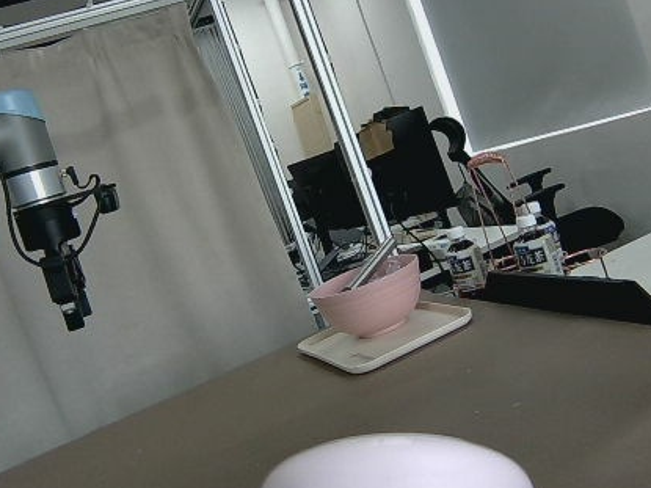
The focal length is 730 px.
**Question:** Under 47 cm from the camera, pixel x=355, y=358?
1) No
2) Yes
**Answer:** 1) No

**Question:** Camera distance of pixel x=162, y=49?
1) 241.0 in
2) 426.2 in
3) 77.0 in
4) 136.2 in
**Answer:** 3) 77.0 in

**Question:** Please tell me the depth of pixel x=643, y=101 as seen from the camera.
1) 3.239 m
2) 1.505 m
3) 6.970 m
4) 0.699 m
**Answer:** 1) 3.239 m

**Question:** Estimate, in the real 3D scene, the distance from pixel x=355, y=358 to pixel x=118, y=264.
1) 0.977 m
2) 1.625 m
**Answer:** 1) 0.977 m

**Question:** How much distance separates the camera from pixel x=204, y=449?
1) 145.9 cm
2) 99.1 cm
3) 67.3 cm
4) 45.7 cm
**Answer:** 2) 99.1 cm

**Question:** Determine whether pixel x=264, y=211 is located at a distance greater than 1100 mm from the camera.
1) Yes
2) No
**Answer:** 1) Yes

